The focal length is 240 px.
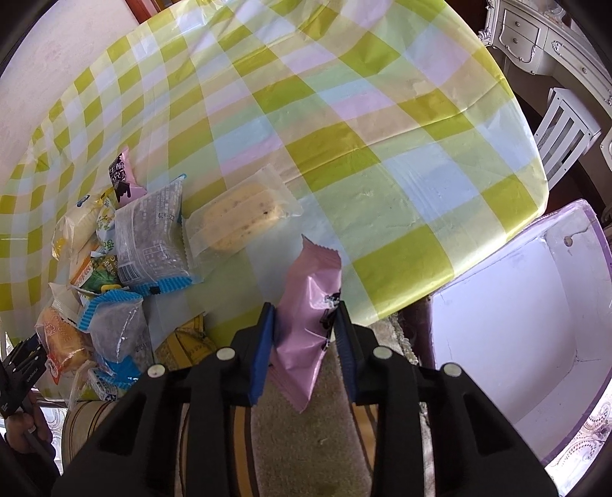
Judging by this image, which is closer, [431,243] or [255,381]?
[255,381]

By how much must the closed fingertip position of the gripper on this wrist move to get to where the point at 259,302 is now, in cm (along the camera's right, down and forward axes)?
(-2.9, -0.5, 1.1)

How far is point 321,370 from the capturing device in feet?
0.387

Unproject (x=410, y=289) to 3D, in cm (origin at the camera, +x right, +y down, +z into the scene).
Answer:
(6.1, 2.2, 12.7)

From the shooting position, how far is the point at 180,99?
0.848ft

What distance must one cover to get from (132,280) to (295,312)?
0.427 ft

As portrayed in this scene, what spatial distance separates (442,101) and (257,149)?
0.602ft

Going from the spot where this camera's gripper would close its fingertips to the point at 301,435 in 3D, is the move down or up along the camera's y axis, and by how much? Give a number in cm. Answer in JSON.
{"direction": "down", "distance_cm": 5.2}

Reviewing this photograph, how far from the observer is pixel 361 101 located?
183 millimetres

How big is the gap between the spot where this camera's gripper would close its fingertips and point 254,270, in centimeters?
4.6

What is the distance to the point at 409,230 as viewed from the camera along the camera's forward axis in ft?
0.449

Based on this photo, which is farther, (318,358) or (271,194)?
(271,194)

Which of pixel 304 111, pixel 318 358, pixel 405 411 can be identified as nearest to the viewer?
pixel 405 411

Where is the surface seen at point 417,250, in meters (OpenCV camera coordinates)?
(0.068, -0.001, 0.132)

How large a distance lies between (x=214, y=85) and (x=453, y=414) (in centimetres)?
38.0

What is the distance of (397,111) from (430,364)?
205 mm

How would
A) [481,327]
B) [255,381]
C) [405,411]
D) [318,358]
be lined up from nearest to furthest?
1. [405,411]
2. [255,381]
3. [318,358]
4. [481,327]

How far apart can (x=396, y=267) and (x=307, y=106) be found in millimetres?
166

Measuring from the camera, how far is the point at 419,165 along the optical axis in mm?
151

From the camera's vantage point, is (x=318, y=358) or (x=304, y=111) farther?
(x=304, y=111)

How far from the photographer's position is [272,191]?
15.0cm

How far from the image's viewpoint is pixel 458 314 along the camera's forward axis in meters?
0.231

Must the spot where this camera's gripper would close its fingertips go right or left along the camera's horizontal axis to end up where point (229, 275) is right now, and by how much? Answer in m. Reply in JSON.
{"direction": "left", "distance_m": 0.051}

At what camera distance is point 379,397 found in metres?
0.064

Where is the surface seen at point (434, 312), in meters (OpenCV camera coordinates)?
(0.150, 0.071, 0.238)

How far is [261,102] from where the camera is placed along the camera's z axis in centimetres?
20.9

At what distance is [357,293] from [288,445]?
0.091m
